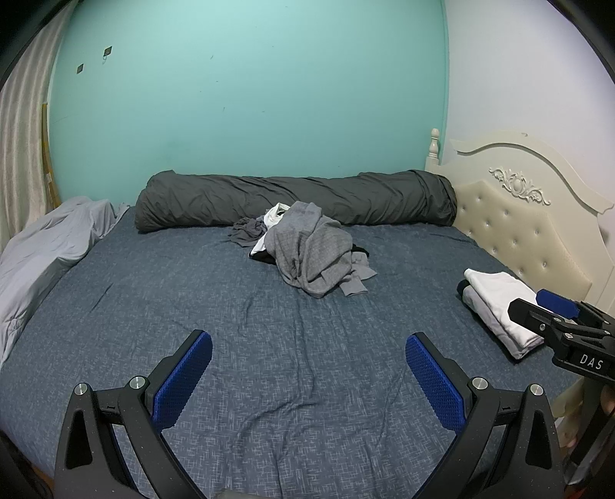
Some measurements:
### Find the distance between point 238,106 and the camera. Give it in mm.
About 1044 millimeters.

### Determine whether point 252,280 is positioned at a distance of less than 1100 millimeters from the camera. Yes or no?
Yes.

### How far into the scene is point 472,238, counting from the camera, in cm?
About 103 centimeters.

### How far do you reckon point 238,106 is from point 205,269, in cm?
About 91 centimeters.

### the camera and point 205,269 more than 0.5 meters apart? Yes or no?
Yes.

